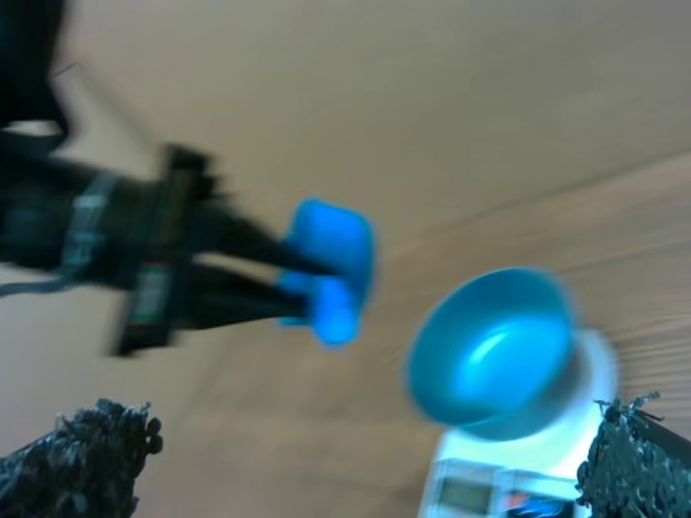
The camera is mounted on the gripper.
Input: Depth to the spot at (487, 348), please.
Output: 48.3 cm
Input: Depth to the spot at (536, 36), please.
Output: 52.6 cm
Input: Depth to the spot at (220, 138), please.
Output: 89.3 cm
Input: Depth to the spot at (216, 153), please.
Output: 92.8 cm
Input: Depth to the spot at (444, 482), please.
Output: 43.5 cm
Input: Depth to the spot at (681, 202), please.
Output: 49.5 cm
